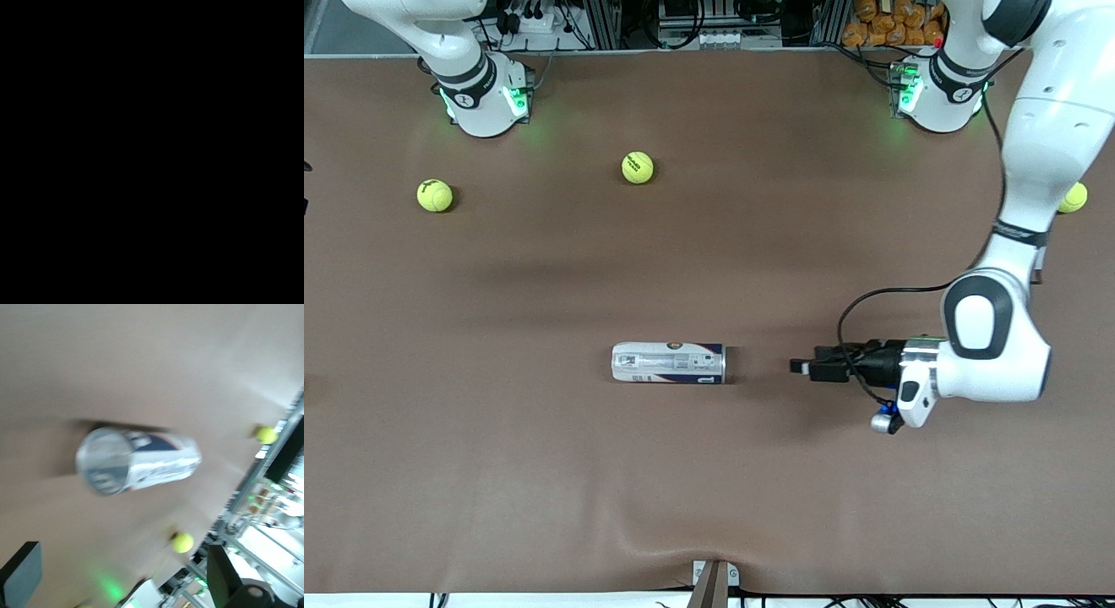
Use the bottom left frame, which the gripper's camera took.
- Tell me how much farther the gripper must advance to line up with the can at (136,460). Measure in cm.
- About 14.1cm, forward only.
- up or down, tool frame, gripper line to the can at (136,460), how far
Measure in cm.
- A correction of 4.2cm up.
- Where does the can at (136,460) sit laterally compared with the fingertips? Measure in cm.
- Just about 0.4cm to the right.
